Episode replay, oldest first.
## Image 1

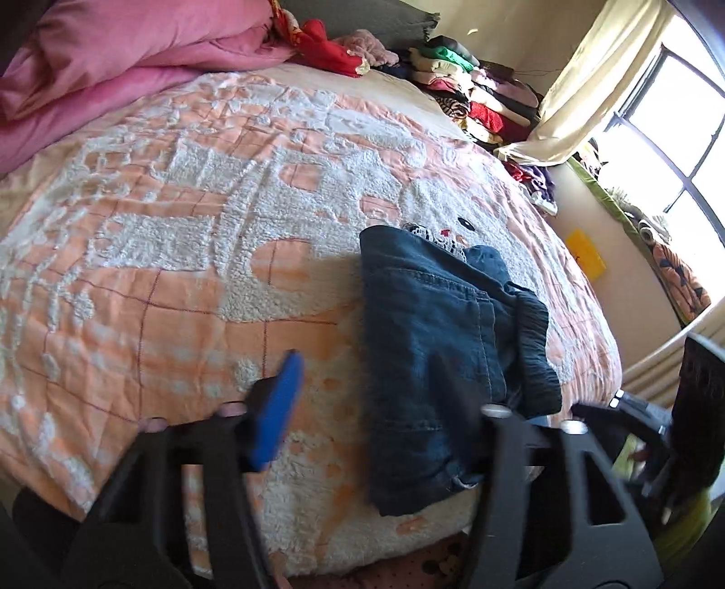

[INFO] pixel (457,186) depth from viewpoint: 45 centimeters
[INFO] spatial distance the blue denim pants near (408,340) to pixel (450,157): 50 centimeters
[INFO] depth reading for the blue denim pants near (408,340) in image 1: 16 centimeters
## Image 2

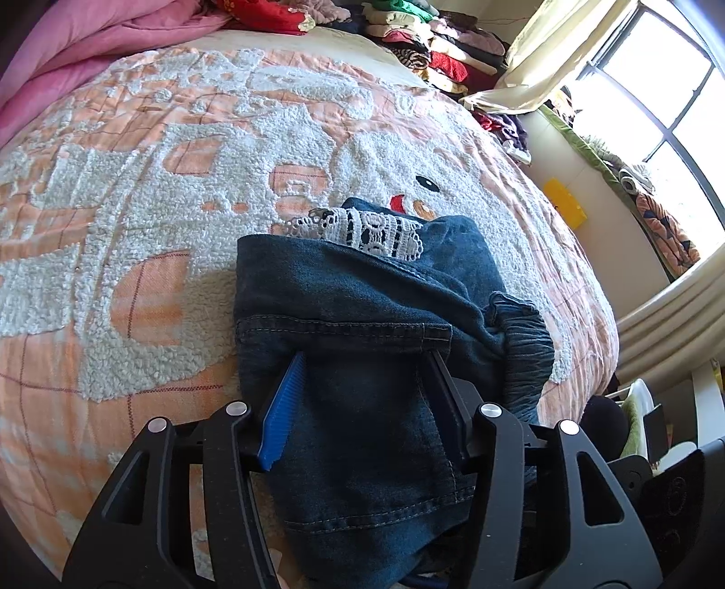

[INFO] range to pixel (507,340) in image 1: 19 centimeters
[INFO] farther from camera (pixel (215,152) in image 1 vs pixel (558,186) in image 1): pixel (558,186) in image 1
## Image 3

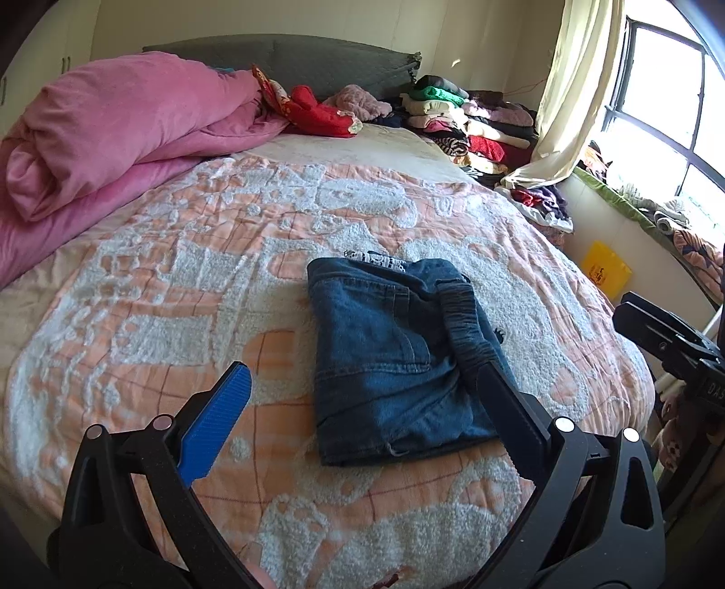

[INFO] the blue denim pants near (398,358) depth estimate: 20 centimeters
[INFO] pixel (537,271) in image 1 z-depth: 37 centimeters
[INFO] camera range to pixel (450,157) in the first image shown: 51 centimeters
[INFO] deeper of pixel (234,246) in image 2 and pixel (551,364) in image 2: pixel (234,246) in image 2
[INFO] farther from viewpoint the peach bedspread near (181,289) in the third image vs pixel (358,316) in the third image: the peach bedspread near (181,289) in the third image
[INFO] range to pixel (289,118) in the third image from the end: 35 centimeters
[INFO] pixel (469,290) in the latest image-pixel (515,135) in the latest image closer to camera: pixel (469,290) in the latest image
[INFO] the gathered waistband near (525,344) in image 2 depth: 12 centimeters
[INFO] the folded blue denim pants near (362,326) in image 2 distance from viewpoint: 11 centimeters
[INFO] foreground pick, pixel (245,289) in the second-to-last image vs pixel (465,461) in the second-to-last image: pixel (465,461) in the second-to-last image
